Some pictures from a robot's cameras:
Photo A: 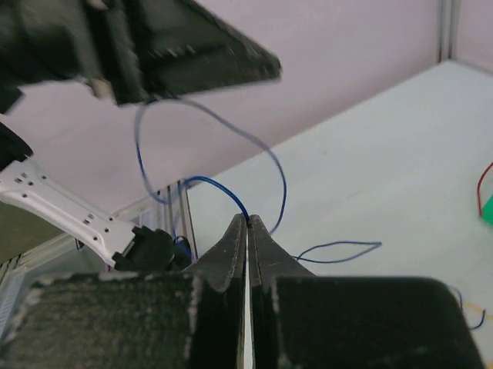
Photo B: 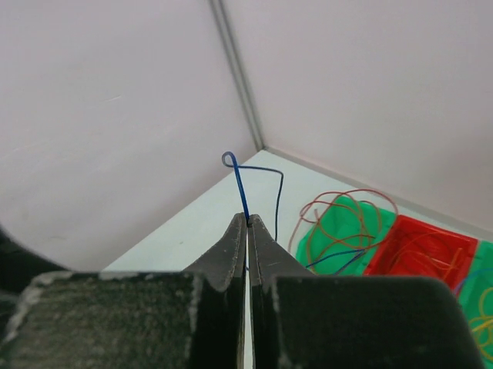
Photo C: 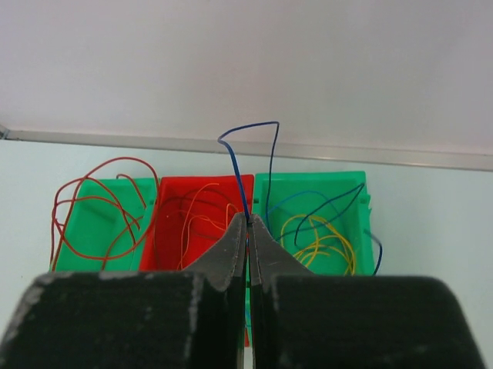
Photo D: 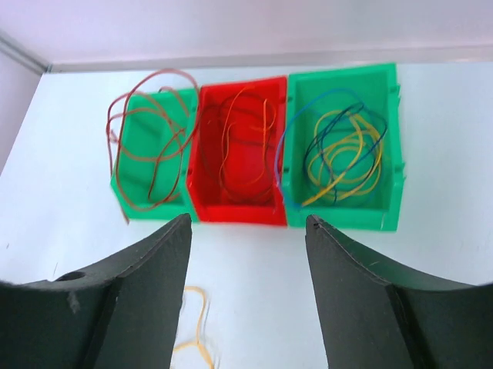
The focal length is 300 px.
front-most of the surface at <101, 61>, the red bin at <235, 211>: the red bin at <235, 211>
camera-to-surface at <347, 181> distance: 376 millimeters
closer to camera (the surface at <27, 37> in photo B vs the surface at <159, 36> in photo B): the surface at <27, 37> in photo B
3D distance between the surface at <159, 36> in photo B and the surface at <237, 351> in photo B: 742 millimeters
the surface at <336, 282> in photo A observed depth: 34 millimeters
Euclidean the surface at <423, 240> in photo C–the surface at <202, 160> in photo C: 324 millimeters
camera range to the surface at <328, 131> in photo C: 419 millimeters
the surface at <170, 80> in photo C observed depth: 391 millimeters
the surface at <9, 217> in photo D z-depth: 581 millimeters
